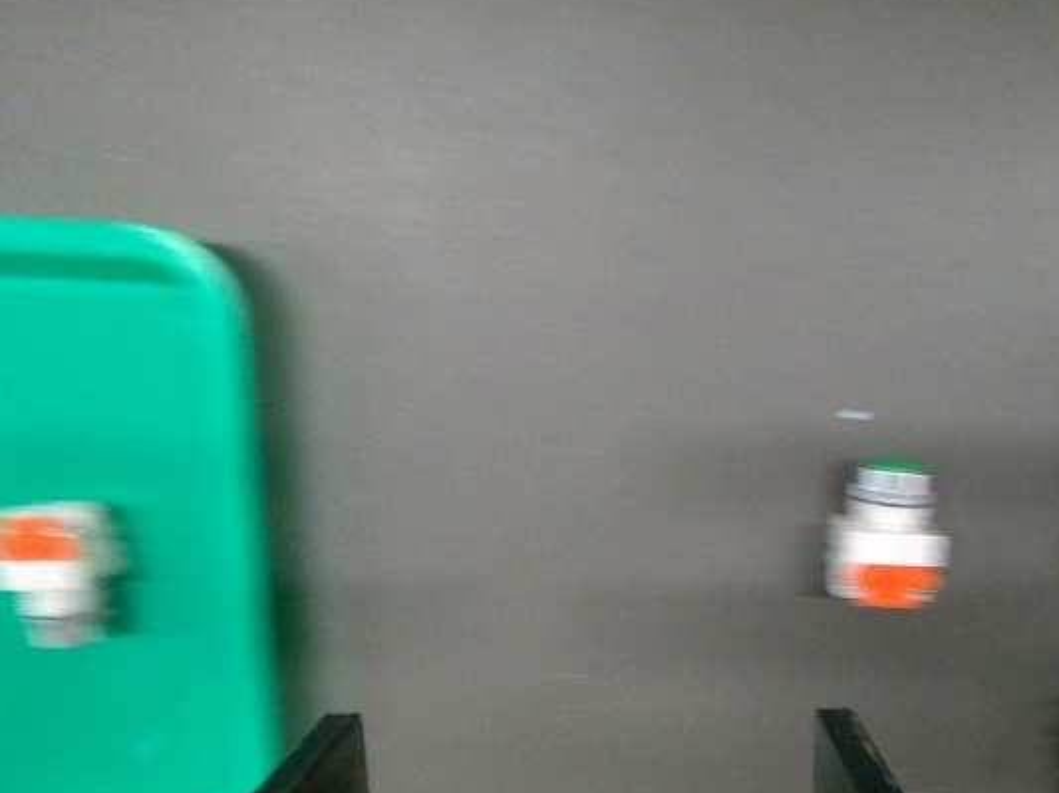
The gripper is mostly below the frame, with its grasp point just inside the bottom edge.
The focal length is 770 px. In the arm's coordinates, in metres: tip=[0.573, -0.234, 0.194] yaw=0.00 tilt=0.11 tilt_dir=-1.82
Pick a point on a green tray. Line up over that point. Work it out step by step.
Green tray: at (140, 730)
Spot straight below the gripper: (631, 520)
Offset right in the image: about -0.255 m
Offset up in the image: about -0.108 m
Image right, in the arm's axes = (cos(yaw), sin(yaw)) = (cos(0.00), sin(0.00)) = (1.000, 0.000)
Image up, in the arm's axes = (-sin(yaw), cos(yaw)) = (0.000, 1.000)
Move = offset right * image right + offset up * image up = -0.255 * (1.000, 0.000) + (-0.108) * (0.000, 1.000) = (-0.255, -0.108) m
New position = tip + move = (0.573, -0.234) + (-0.255, -0.108) = (0.318, -0.342) m
Length of the move = sqrt((-0.255)^2 + (-0.108)^2) = 0.277 m
Lined up already (within 0.02 m)? 0.277 >= 0.02, so no
